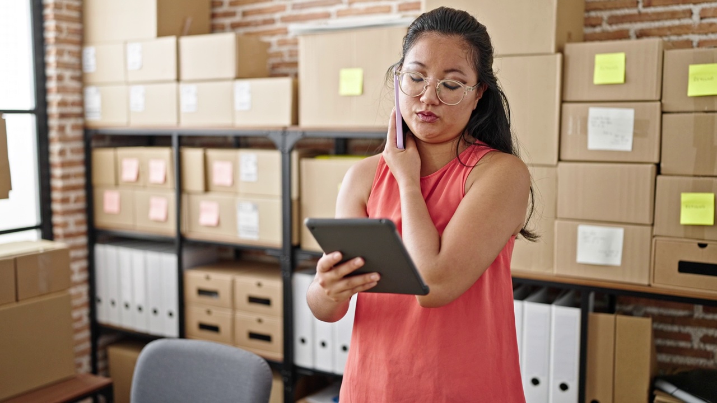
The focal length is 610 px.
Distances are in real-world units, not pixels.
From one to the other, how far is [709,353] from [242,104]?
2191mm

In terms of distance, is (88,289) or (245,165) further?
(88,289)

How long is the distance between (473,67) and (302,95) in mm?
1605

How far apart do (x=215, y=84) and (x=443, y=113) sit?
1973 millimetres

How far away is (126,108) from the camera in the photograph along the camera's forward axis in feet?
10.3

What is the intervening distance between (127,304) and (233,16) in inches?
64.6

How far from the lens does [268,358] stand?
2.88m

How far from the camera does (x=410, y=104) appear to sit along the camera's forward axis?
3.68ft

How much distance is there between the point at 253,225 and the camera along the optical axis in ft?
9.30

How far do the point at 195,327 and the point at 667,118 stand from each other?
228cm

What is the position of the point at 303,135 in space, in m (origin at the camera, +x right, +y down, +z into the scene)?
(-0.24, -0.29, 2.66)

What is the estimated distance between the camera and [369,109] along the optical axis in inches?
98.5

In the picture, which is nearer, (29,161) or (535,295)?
(535,295)

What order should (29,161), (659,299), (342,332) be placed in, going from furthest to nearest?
(29,161) → (342,332) → (659,299)

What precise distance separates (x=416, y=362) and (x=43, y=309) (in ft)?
5.50

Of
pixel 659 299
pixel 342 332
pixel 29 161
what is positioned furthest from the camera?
pixel 29 161

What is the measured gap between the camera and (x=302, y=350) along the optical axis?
2.77 m

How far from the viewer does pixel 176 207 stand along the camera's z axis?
9.87 ft

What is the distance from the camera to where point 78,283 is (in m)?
3.32

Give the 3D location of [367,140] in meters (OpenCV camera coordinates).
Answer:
(0.04, -0.30, 2.96)

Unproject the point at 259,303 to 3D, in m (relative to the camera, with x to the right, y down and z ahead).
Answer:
(-0.47, 0.48, 2.90)

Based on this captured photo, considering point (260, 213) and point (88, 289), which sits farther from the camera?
point (88, 289)

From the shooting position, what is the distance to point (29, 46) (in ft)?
10.4
